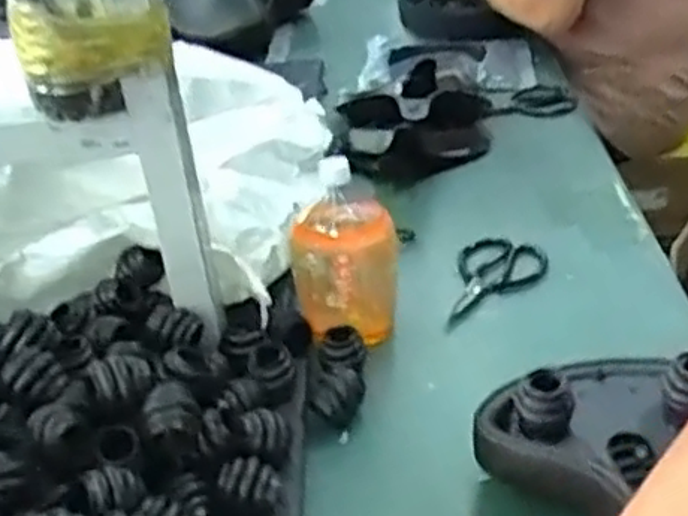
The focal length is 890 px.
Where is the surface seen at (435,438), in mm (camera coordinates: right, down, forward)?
(91, 179, 876)

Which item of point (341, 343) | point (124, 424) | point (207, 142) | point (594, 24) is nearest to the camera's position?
point (124, 424)

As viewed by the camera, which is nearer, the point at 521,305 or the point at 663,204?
the point at 521,305

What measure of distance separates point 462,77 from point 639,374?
840 mm

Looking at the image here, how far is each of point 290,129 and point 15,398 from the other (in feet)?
2.451

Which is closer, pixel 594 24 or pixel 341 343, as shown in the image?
pixel 341 343

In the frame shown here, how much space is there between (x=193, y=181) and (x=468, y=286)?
345 mm

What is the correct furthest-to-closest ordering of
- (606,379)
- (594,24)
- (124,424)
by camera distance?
1. (594,24)
2. (606,379)
3. (124,424)

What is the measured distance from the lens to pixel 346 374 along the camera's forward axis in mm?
864

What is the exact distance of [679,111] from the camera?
1715mm

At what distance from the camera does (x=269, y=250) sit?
0.979 meters

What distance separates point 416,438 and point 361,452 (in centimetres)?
6.2

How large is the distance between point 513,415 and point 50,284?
1.696 ft

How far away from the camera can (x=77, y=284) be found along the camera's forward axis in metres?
0.971

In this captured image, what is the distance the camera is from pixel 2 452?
64.7 centimetres

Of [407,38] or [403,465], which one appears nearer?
[403,465]

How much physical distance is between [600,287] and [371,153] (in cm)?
46.7

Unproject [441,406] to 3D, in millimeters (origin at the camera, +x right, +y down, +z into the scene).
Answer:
(99, 150, 894)

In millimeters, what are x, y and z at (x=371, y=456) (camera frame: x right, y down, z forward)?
(27, 191, 849)

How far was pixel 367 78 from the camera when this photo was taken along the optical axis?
160.9 cm

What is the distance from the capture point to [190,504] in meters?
0.701

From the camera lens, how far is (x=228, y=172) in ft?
3.566

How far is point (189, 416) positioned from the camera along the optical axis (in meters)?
0.705
